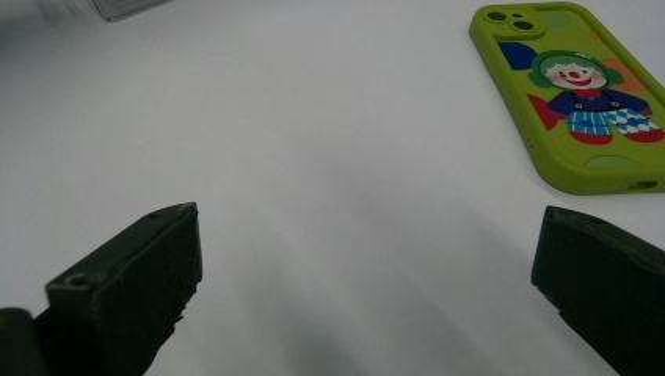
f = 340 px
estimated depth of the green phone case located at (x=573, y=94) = 7.0 inches
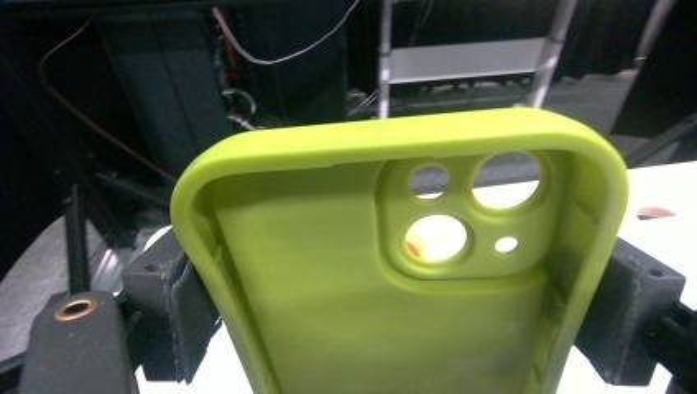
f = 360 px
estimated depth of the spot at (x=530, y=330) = 3.3 inches
